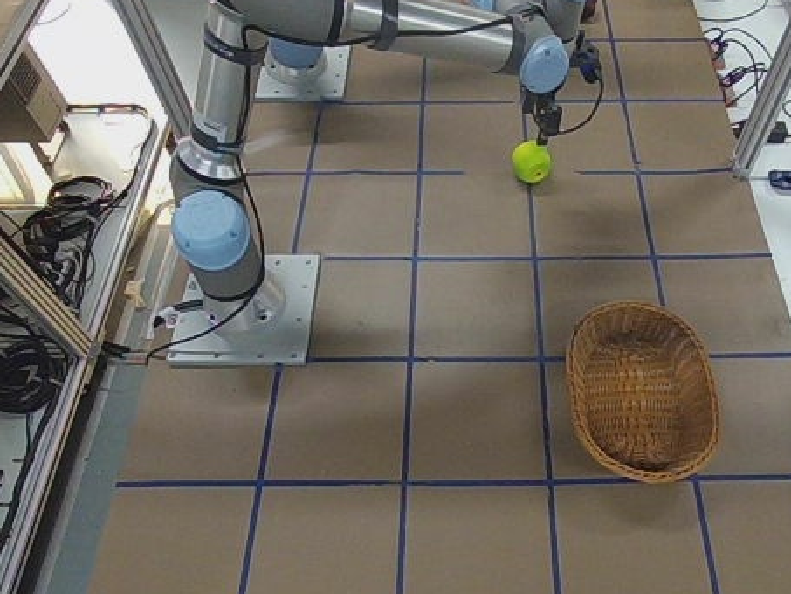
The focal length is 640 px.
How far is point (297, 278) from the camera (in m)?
1.264
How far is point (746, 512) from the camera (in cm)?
103.1
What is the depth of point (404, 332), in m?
1.211
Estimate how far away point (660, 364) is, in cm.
115.2
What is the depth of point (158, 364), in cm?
117.9
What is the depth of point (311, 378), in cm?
116.6
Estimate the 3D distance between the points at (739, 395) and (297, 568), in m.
0.801
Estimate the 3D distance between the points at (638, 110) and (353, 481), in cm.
110.0
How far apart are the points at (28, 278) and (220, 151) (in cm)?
101.7
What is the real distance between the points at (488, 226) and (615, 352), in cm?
39.6
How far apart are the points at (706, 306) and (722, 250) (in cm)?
15.2
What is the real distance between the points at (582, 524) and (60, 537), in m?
1.601
